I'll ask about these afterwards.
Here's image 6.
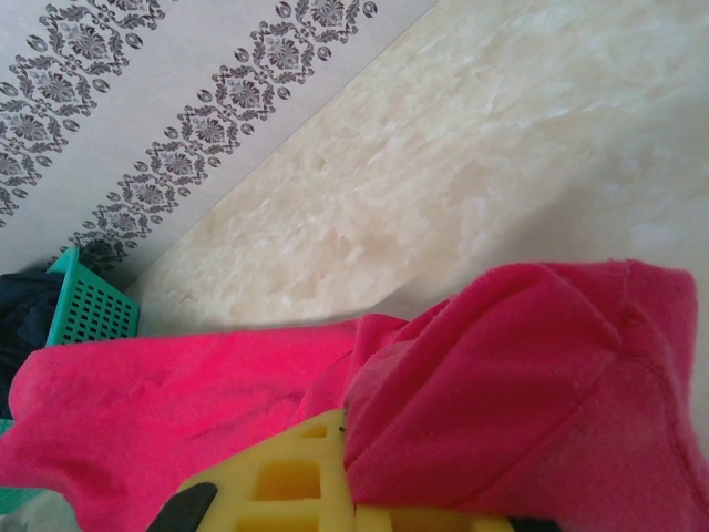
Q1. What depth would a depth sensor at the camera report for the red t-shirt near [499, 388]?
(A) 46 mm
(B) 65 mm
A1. (B)

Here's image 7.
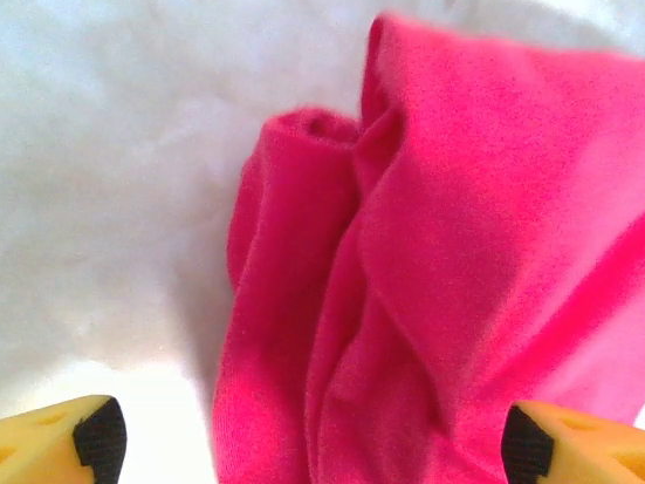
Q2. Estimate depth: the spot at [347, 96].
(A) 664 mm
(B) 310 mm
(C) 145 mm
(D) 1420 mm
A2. (C)

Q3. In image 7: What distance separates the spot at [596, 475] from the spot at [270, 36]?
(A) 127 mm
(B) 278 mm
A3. (A)

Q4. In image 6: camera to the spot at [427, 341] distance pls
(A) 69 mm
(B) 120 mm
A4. (A)

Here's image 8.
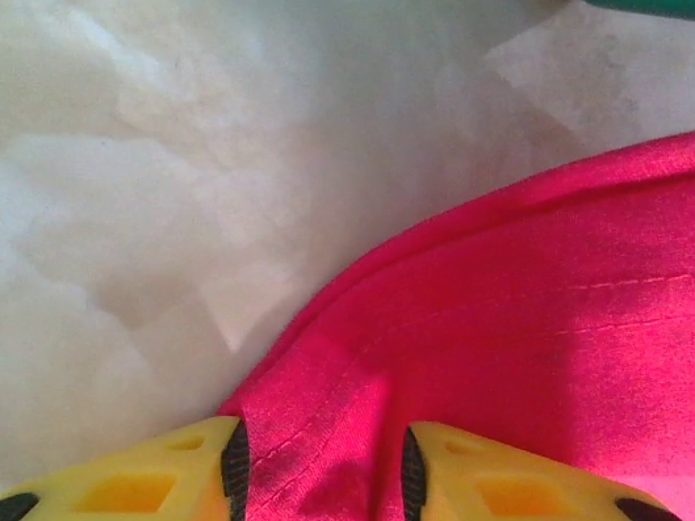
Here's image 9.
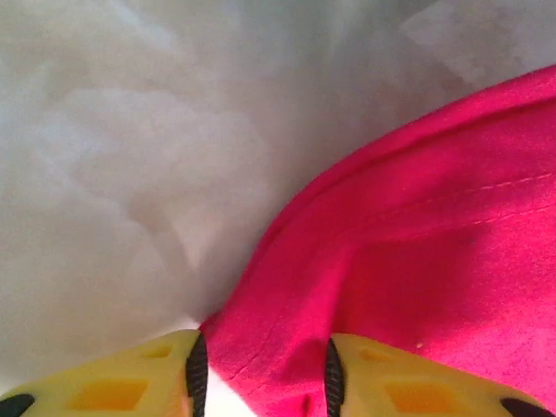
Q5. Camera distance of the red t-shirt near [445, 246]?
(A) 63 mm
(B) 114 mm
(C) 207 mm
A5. (B)

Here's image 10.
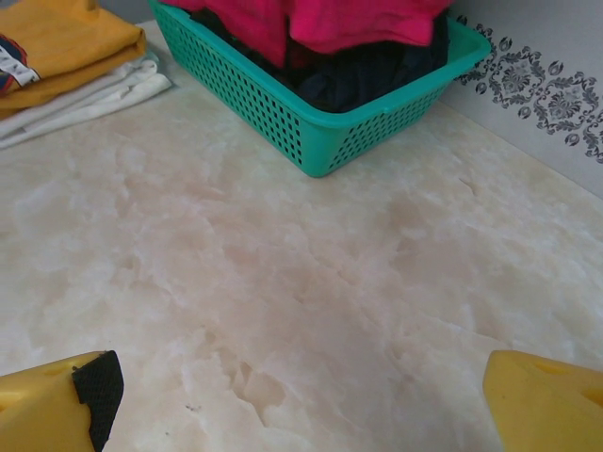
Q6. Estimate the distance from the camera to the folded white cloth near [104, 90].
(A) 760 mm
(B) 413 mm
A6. (B)

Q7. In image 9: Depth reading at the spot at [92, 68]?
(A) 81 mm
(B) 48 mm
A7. (A)

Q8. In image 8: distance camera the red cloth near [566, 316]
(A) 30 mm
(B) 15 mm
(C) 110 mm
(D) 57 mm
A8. (C)

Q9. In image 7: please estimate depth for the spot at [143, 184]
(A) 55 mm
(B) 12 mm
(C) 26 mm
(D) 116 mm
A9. (D)

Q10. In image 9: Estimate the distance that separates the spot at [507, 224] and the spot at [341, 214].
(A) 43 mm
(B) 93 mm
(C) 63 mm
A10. (A)

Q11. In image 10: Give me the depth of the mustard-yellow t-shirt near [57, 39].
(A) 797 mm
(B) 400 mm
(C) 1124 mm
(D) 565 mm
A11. (B)

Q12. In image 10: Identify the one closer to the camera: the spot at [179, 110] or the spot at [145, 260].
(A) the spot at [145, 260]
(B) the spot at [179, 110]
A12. (A)

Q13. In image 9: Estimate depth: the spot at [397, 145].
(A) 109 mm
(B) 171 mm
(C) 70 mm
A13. (A)

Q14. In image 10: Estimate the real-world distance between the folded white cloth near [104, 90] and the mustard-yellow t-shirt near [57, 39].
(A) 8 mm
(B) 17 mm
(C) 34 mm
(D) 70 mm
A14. (D)

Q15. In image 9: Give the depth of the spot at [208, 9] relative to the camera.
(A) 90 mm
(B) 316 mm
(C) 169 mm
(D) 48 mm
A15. (A)

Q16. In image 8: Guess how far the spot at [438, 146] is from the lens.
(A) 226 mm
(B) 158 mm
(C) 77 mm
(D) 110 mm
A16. (D)

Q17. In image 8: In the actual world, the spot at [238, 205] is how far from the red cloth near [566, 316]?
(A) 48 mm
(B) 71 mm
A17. (B)

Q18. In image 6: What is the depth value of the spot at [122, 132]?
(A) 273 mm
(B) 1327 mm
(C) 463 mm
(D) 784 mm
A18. (C)

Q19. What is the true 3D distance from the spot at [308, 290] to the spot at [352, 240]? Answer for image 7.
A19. 19 mm

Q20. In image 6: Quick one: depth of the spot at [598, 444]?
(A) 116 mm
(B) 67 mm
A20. (B)

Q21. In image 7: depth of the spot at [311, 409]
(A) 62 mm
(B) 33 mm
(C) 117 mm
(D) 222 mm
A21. (C)

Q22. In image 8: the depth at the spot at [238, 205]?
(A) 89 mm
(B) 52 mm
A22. (A)

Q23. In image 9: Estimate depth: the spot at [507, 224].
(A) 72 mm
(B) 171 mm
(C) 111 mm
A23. (C)

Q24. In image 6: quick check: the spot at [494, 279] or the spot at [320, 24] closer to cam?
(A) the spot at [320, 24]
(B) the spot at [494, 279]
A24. (B)

